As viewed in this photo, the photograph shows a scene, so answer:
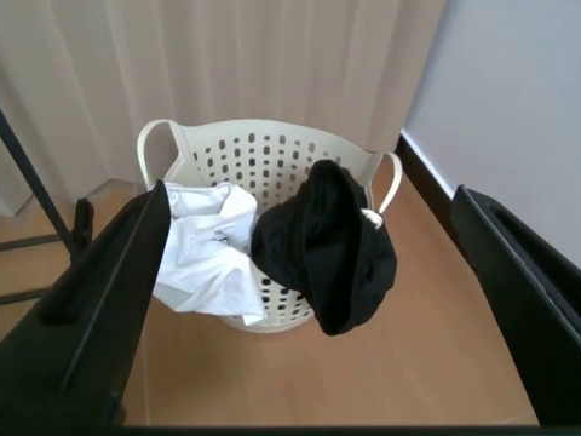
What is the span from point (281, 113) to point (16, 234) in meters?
0.765

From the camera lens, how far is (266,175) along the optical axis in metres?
0.949

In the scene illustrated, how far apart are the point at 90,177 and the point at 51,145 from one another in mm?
150

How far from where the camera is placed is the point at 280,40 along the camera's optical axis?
0.908m

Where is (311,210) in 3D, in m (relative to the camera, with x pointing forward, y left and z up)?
(0.607, -0.033, 0.012)

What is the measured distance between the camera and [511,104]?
83.9 cm

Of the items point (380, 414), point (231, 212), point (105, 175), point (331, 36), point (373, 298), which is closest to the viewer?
point (373, 298)

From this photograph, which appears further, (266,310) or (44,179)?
(44,179)

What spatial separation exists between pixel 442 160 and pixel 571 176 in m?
0.373

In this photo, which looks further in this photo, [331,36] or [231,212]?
[331,36]

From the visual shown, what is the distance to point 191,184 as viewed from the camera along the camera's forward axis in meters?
0.825

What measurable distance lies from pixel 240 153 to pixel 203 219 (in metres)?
0.301

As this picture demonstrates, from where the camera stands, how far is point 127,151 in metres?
1.012

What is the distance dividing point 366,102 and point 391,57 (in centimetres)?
13.6

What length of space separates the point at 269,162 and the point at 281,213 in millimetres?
322

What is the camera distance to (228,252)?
598mm

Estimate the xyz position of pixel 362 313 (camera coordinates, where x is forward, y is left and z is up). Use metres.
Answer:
(0.559, -0.102, -0.135)

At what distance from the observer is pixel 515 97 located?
0.829 metres

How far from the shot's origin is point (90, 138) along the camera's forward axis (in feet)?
3.265

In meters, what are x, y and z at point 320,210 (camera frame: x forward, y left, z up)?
(0.629, -0.048, 0.012)

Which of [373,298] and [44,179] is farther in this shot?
[44,179]

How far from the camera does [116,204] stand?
1086 millimetres

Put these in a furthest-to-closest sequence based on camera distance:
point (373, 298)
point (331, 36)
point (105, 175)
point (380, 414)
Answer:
point (105, 175)
point (331, 36)
point (380, 414)
point (373, 298)
